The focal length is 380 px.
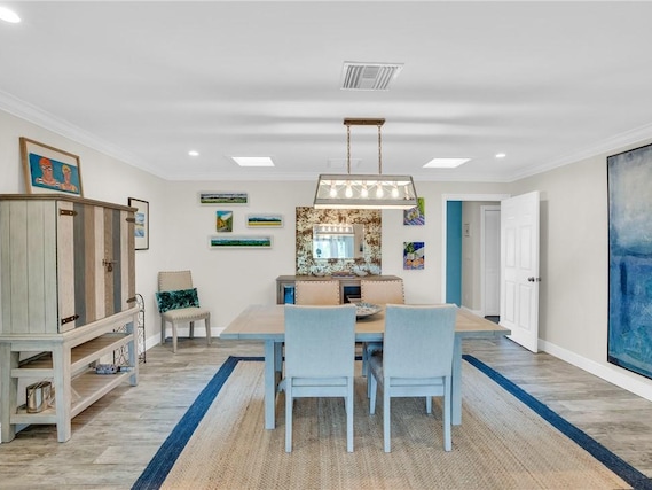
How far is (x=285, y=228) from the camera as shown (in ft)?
17.7

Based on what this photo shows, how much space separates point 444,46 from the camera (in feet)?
6.10

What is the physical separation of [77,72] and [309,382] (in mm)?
2372

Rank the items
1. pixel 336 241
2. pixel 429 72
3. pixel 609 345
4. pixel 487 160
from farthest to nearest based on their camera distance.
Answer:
pixel 336 241, pixel 487 160, pixel 609 345, pixel 429 72

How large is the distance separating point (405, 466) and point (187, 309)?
11.5ft

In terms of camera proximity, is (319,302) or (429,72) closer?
(429,72)

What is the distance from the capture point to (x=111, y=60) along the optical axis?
6.62ft

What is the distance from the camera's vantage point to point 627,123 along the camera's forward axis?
3.13 metres

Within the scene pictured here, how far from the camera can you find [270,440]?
262 centimetres

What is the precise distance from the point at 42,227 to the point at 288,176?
3.25m

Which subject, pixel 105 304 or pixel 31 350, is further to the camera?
pixel 105 304

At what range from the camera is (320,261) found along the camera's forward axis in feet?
17.7

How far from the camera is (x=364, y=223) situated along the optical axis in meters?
5.42

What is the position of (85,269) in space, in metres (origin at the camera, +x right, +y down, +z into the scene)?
(-1.76, 0.18, 2.74)

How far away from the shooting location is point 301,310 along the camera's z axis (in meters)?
2.42

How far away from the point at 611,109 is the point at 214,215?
452 cm

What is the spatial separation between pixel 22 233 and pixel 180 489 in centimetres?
192

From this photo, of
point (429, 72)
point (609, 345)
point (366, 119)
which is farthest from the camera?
point (609, 345)

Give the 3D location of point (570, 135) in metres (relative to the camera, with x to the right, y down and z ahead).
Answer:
(2.24, -1.00, 3.48)

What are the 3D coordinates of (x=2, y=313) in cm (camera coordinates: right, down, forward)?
(-216, 46, 249)

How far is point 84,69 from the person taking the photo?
6.99ft

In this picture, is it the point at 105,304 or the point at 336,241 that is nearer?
the point at 105,304

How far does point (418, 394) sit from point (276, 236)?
3.32 metres
